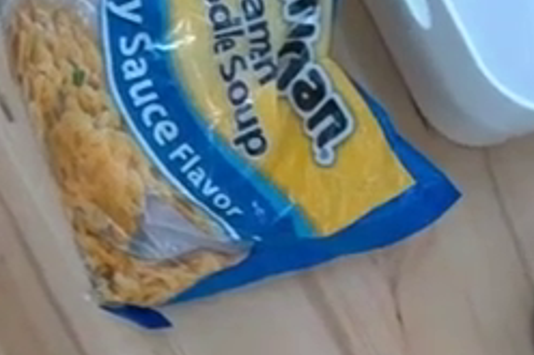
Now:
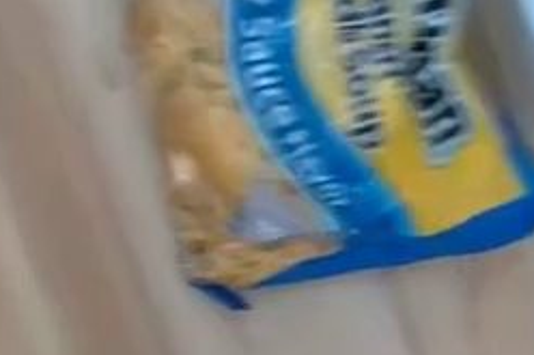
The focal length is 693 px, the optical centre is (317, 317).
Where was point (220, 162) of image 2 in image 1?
[114, 184]
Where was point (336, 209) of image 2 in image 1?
[233, 219]
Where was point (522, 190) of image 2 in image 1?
[413, 180]
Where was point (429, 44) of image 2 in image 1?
[302, 43]
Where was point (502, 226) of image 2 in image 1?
[401, 218]
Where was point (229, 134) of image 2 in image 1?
[119, 155]
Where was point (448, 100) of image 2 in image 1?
[328, 98]
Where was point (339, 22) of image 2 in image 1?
[213, 31]
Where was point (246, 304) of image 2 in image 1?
[164, 321]
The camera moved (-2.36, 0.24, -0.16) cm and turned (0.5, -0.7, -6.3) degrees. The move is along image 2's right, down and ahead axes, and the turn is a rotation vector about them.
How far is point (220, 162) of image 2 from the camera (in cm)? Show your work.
Match in image 1: (114, 184)
Lens distortion: small
With the camera's turn undone = (114, 184) rotated by (-0.5, 0.7, 6.3) degrees = (139, 170)
Shift in x = 139 - 220 = -81 px
Pixels from centre = 139 - 317 = -178 px
Depth = (focal length * move right - pixels from centre * move ahead) / shift = (693 * (-2.36) - (-178) * (-0.16)) / (-81) = (-1635.48 - 28.48) / (-81) = -1663.96 / (-81) = 20.5 cm
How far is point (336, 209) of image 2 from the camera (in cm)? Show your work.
Match in image 1: (233, 219)
Lens distortion: small
With the camera's turn undone = (233, 219) rotated by (-0.5, 0.7, 6.3) degrees = (253, 217)
Shift in x = 253 - 336 = -83 px
Pixels from centre = 253 - 317 = -64 px
Depth = (focal length * move right - pixels from centre * move ahead) / shift = (693 * (-2.36) - (-64) * (-0.16)) / (-83) = (-1635.48 - 10.24) / (-83) = -1645.72 / (-83) = 19.8 cm
